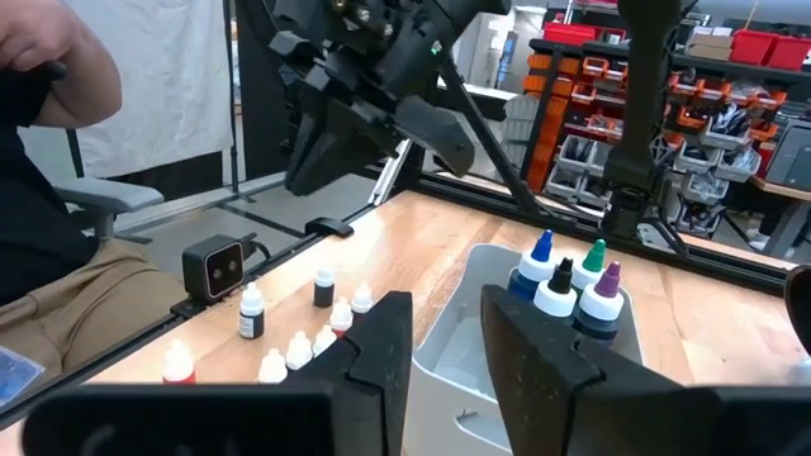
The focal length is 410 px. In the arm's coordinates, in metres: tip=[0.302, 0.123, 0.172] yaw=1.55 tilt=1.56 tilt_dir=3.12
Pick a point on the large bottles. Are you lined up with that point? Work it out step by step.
Large bottles: at (555, 294)
Spot straight below the gripper: below the picture
Offset right in the picture ≈ 0.104 m
Offset up in the picture ≈ 0.156 m
Picture right, in the arm's axes = (cos(yaw), sin(yaw)) = (cos(1.55), sin(1.55)) = (0.021, 1.000)
Picture up, in the arm's axes = (-sin(yaw), cos(yaw)) = (-1.000, 0.021)
Move = offset right · picture right + offset up · picture up = 0.104 · (0.021, 1.000) + 0.156 · (-1.000, 0.021) = (-0.154, 0.107) m
Target = tip + move = (0.302, 0.123) + (-0.154, 0.107) = (0.148, 0.230) m
Length of the move = √((-0.154)² + 0.107²) = 0.188 m
Lined up (within 0.02 m)? 0.188 ≥ 0.02, so no
